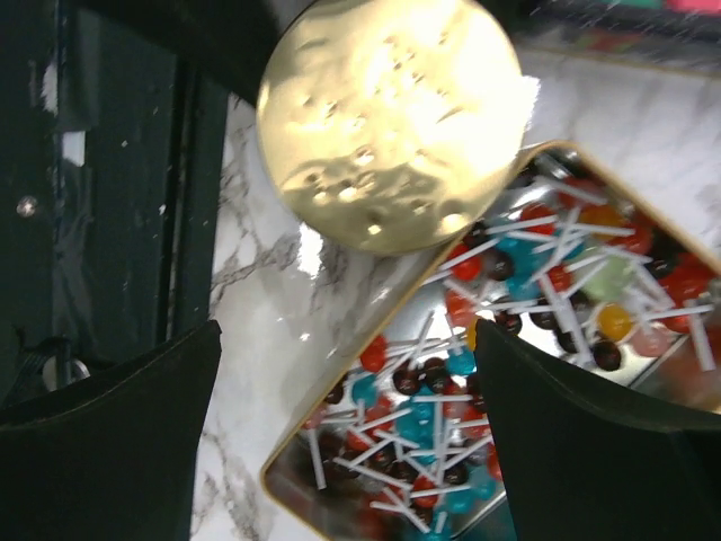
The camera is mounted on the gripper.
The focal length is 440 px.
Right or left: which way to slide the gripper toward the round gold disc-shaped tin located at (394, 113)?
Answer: right
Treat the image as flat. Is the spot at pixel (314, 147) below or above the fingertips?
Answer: above
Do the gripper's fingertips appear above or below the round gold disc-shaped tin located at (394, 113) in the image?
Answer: below
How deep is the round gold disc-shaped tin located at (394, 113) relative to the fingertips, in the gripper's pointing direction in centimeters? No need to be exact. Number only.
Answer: 4
